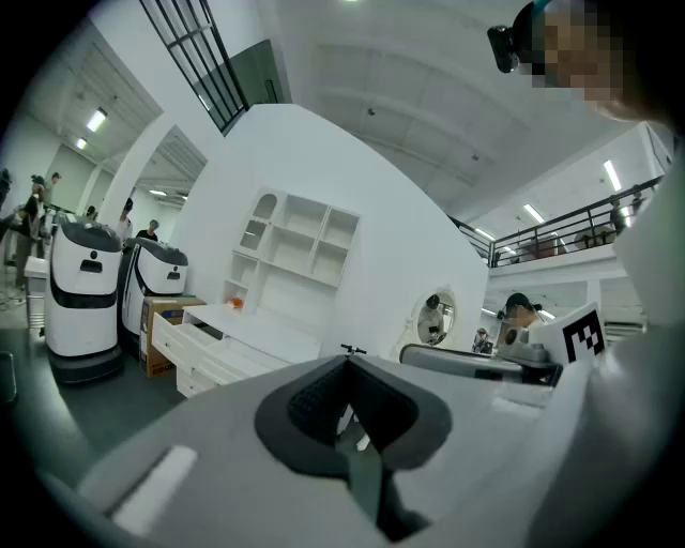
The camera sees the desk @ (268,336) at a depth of 1.0 m.
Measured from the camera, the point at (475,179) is 3.8 m away.
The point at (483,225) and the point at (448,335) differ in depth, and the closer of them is the point at (448,335).
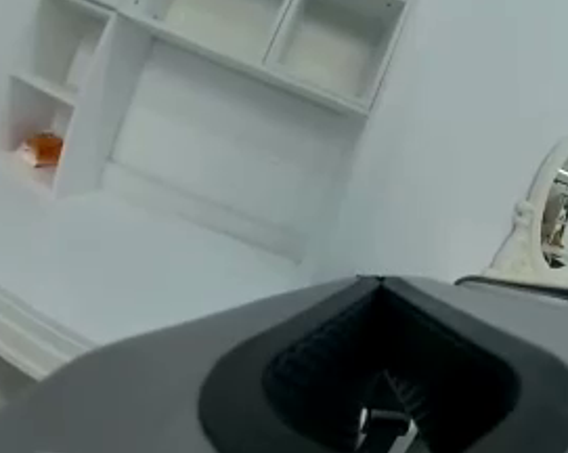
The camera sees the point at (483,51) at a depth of 0.8 m.
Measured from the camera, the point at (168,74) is 0.9 m away.
